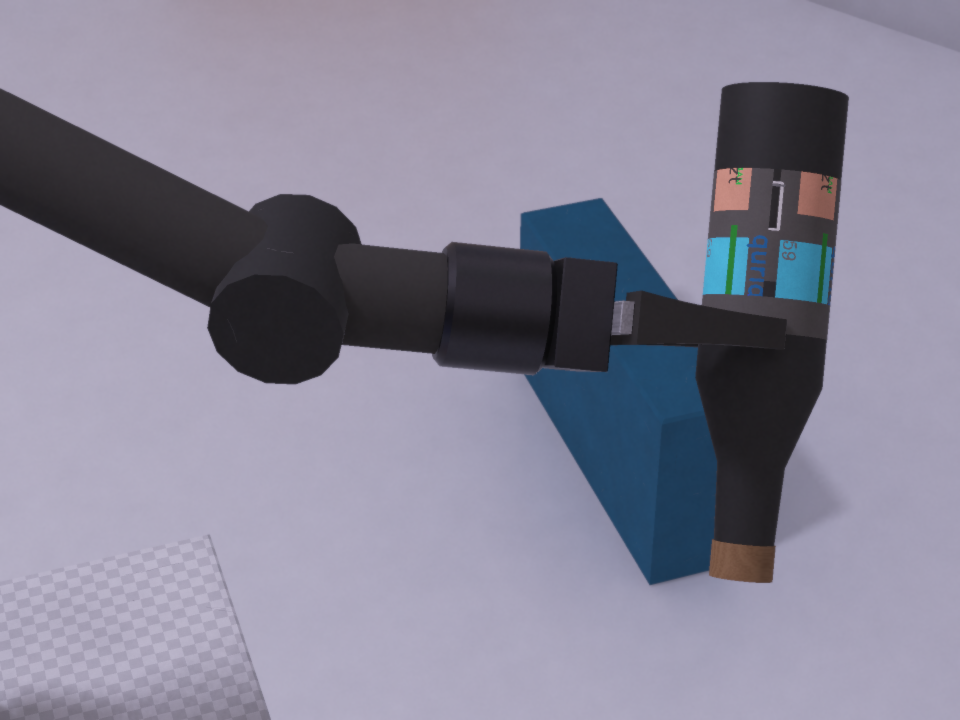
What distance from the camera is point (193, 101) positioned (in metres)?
3.16

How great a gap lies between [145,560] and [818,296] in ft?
1.87

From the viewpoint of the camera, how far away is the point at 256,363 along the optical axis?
811mm

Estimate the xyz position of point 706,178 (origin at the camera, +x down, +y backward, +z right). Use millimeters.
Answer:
(-297, -2957, 370)

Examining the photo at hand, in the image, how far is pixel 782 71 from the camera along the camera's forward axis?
324.7cm

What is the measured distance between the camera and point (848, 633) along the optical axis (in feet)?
7.03

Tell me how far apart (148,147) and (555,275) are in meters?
2.32

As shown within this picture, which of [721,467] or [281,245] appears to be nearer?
[281,245]

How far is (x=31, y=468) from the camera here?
7.815ft

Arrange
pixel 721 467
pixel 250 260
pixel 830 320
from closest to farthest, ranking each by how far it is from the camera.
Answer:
pixel 250 260 → pixel 721 467 → pixel 830 320

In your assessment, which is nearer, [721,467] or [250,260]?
[250,260]

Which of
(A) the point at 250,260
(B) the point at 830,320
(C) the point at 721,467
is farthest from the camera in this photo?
(B) the point at 830,320

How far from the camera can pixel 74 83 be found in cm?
321.6

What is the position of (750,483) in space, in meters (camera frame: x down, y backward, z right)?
(0.057, -0.842, 0.126)

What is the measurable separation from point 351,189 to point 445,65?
1.464 ft

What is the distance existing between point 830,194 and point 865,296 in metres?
1.90

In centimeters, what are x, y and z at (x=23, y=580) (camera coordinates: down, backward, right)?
(14.7, -120.9, -30.5)

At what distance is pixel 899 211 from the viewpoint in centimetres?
287.7

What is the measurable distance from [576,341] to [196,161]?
2274 millimetres

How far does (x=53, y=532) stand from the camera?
228.3 centimetres

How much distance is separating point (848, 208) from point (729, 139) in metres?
2.10

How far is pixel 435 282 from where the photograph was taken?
813 millimetres
